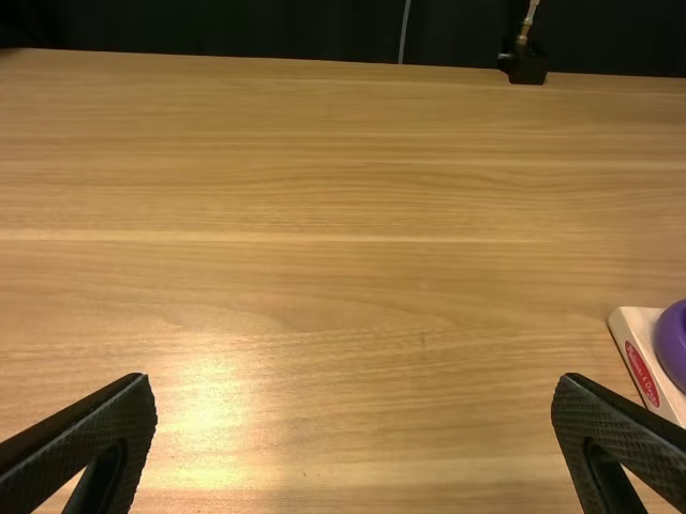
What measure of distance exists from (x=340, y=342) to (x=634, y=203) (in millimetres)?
299

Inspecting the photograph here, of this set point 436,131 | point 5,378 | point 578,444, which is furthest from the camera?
point 436,131

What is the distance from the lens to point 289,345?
0.794ft

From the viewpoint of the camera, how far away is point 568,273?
29.7cm

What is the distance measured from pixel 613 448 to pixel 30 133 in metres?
0.492

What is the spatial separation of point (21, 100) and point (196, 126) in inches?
7.72

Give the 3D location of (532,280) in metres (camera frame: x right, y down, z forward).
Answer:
(0.129, 0.018, 0.291)

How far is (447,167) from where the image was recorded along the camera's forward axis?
38.8cm

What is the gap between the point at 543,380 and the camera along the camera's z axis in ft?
0.770

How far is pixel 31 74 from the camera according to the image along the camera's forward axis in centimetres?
48.2

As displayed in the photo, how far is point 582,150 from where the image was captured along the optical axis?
0.428 meters

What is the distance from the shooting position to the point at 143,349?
23.4 centimetres

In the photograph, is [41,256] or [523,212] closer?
[41,256]

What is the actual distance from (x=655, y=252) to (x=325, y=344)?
0.268m

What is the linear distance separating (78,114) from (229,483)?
406mm

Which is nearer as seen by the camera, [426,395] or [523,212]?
[426,395]

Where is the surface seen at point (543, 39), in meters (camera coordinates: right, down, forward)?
(0.271, -0.297, 0.571)

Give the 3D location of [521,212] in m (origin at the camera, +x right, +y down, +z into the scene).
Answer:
(0.145, -0.035, 0.347)

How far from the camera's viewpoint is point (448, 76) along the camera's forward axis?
0.549m

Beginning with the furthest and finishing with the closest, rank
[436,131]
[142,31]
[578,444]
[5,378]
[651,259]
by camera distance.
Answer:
1. [142,31]
2. [436,131]
3. [651,259]
4. [5,378]
5. [578,444]

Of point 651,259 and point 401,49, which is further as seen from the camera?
point 401,49

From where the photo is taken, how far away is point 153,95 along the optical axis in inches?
18.12

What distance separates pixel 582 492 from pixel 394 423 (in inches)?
5.84
